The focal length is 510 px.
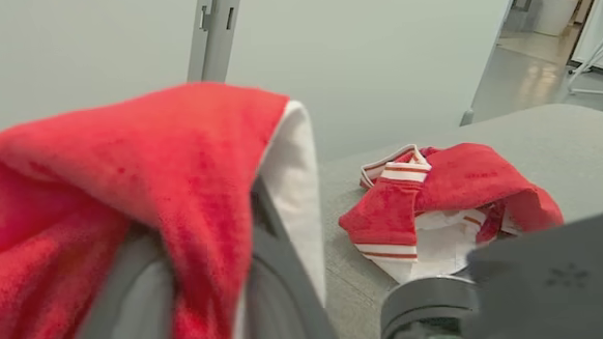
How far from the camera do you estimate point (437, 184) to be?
18.78 inches

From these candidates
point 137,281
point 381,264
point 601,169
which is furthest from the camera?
point 601,169

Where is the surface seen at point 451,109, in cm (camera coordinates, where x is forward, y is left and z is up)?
(141.0, -37.9, 15.9)

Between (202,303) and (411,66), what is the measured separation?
1154mm

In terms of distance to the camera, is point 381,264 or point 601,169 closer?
point 381,264

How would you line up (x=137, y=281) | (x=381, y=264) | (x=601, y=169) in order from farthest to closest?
(x=601, y=169), (x=381, y=264), (x=137, y=281)

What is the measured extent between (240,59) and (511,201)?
0.466 meters

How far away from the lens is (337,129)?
1.086 metres

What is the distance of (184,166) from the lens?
0.258 feet

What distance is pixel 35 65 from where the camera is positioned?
55.3 cm

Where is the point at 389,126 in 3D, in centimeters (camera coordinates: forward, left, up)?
(122.7, -19.5, 10.0)

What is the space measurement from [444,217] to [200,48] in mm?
424

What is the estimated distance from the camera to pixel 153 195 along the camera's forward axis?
0.249ft

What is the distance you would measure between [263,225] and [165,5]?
63.4cm

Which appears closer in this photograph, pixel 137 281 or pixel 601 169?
pixel 137 281

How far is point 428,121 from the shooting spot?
4.436 ft

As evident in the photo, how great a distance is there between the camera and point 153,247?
0.259 feet

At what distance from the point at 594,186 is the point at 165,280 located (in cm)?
77.7

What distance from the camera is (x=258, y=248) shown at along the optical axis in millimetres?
83

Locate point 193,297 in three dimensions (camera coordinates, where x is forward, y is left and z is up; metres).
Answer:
(0.078, 0.017, -0.020)

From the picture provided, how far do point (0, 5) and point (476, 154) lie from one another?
0.506 m

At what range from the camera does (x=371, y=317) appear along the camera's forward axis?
467mm
